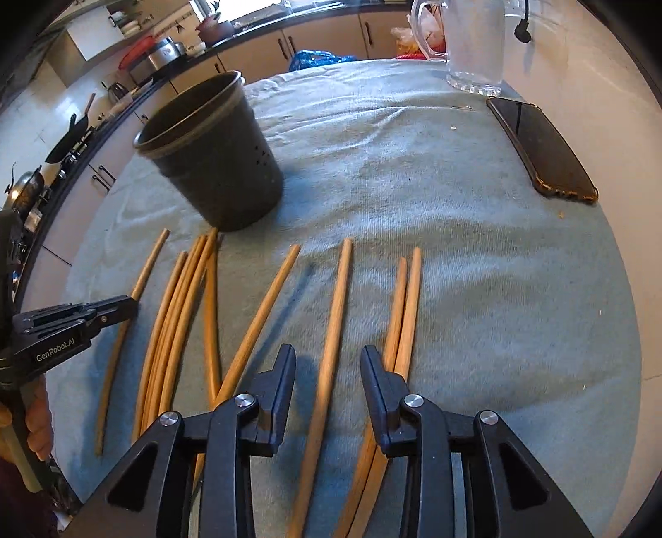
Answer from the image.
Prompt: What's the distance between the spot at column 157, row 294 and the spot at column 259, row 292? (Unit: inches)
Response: ~4 inches

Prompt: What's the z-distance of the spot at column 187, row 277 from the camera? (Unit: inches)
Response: Its depth is about 7 inches.

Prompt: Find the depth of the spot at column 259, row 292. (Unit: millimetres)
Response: Its depth is about 158 millimetres.

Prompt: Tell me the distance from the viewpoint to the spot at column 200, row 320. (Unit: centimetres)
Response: About 16 centimetres from the camera.

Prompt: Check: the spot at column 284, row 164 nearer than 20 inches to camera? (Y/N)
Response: Y

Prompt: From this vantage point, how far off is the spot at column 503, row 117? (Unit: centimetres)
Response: About 17 centimetres from the camera.

